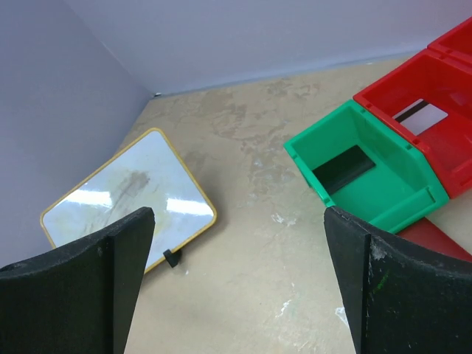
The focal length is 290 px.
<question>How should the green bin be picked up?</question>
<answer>Grip its rim and keep it level.</answer>
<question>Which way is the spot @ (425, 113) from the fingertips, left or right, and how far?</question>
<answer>Approximately 28.1 centimeters to the right.</answer>
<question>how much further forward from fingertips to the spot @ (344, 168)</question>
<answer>Approx. 21.5 centimeters.</answer>
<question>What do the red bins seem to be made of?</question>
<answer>Plastic.</answer>
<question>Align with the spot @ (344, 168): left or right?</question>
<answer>The answer is right.</answer>
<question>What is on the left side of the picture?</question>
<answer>It is a tilted, glossy white panel with rounded corners.</answer>
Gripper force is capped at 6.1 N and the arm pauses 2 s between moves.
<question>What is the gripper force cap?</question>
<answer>6.1 N</answer>
